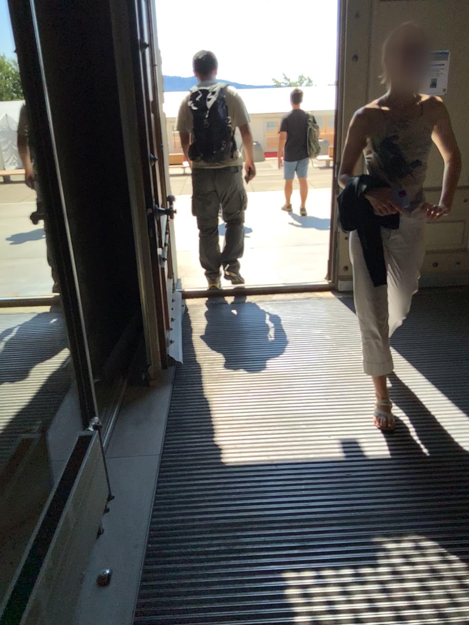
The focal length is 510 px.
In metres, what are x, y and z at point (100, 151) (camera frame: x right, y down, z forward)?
(-0.91, -1.05, 3.51)

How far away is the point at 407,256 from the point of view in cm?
241

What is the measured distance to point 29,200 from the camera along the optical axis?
2602 millimetres

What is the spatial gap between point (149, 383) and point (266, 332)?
91 cm

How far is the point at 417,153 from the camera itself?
2277mm

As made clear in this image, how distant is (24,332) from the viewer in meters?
2.85

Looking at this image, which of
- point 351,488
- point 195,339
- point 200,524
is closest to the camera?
point 200,524

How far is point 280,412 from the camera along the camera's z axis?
262cm

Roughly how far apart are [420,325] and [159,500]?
228 centimetres

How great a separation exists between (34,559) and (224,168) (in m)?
3.12

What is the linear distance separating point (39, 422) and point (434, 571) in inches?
73.4

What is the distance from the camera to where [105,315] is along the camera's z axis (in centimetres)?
341

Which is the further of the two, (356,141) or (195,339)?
(195,339)

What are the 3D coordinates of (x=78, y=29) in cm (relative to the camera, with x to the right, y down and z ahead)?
(-101, -179, 333)

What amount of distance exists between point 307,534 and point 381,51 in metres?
1.98

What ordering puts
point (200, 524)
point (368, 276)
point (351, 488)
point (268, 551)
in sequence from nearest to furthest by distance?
point (268, 551)
point (200, 524)
point (351, 488)
point (368, 276)

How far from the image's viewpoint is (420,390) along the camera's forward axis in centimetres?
273

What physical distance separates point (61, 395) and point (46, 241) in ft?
3.83

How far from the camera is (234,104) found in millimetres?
3816

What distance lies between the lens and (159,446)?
2.39 metres

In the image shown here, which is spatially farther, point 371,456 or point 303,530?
point 371,456

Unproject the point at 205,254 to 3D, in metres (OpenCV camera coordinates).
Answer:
(-0.23, -0.43, 4.27)

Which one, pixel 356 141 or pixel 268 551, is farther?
pixel 356 141
